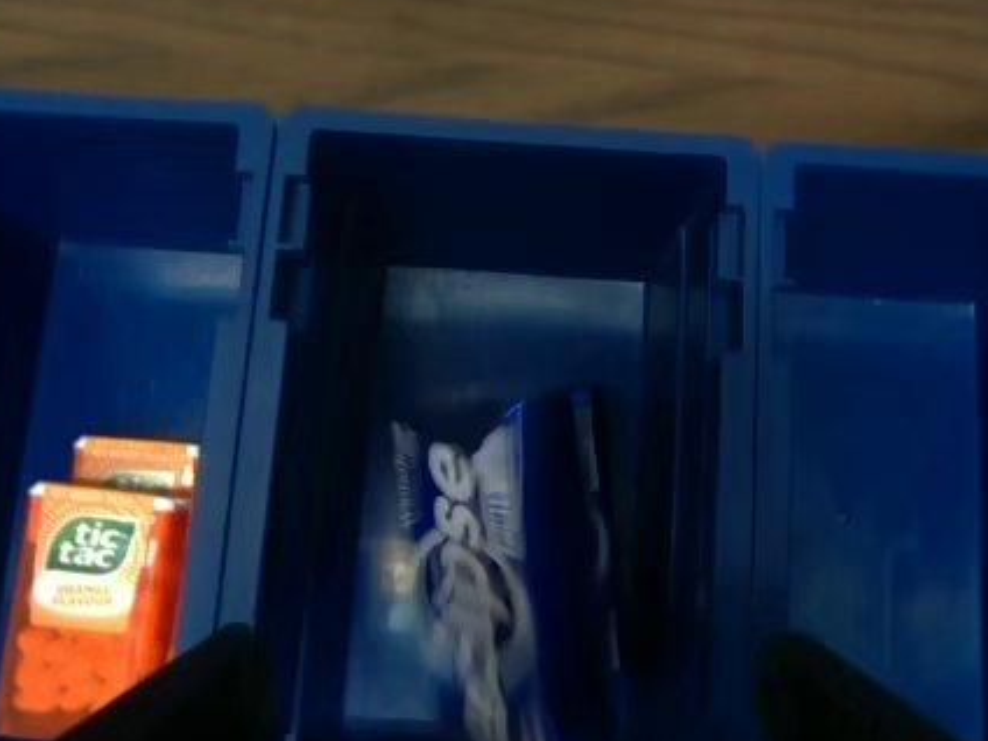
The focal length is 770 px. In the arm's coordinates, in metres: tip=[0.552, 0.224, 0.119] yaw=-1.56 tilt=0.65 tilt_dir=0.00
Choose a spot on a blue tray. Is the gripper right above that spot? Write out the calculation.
Blue tray: at (516, 140)
Going straight down, the gripper lands at: (523, 578)
Error right in the picture ≈ -0.003 m
Error up in the picture ≈ 0.095 m
Picture right, in the arm's axes = (cos(yaw), sin(yaw)) = (cos(-1.56), sin(-1.56)) = (0.011, -1.000)
Picture up, in the arm's axes = (-sin(yaw), cos(yaw)) = (1.000, 0.011)
Move = error right × picture right + error up × picture up = -0.003 × (0.011, -1.000) + 0.095 × (1.000, 0.011) = (0.095, 0.004) m
New position = tip + move = (0.552, 0.224) + (0.095, 0.004) = (0.647, 0.228) m
Length of the move = √(0.095² + 0.004²) = 0.095 m
Lined up (within 0.02 m)? 0.095 ≥ 0.02, so no
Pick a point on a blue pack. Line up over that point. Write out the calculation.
Blue pack: at (490, 562)
Going straight down, the gripper lands at: (523, 578)
Error right in the picture ≈ -0.008 m
Error up in the picture ≈ 0.003 m
Picture right, in the arm's axes = (cos(yaw), sin(yaw)) = (cos(-1.56), sin(-1.56)) = (0.011, -1.000)
Picture up, in the arm's axes = (-sin(yaw), cos(yaw)) = (1.000, 0.011)
Move = error right × picture right + error up × picture up = -0.008 × (0.011, -1.000) + 0.003 × (1.000, 0.011) = (0.003, 0.008) m
New position = tip + move = (0.552, 0.224) + (0.003, 0.008) = (0.555, 0.232) m
Length of the move = √(0.003² + 0.008²) = 0.009 m
Already lined up (within 0.02 m)? 0.009 < 0.02, so yes
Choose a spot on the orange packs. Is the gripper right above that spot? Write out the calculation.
Orange packs: at (96, 597)
Going straight down, the gripper lands at: (523, 578)
Error right in the picture ≈ -0.108 m
Error up in the picture ≈ -0.008 m
Picture right, in the arm's axes = (cos(yaw), sin(yaw)) = (cos(-1.56), sin(-1.56)) = (0.011, -1.000)
Picture up, in the arm's axes = (-sin(yaw), cos(yaw)) = (1.000, 0.011)
Move = error right × picture right + error up × picture up = -0.108 × (0.011, -1.000) + (-0.008) × (1.000, 0.011) = (-0.009, 0.108) m
New position = tip + move = (0.552, 0.224) + (-0.009, 0.108) = (0.543, 0.332) m
Length of the move = √((-0.009)² + 0.108²) = 0.108 m
Lined up (within 0.02 m)? 0.108 ≥ 0.02, so no
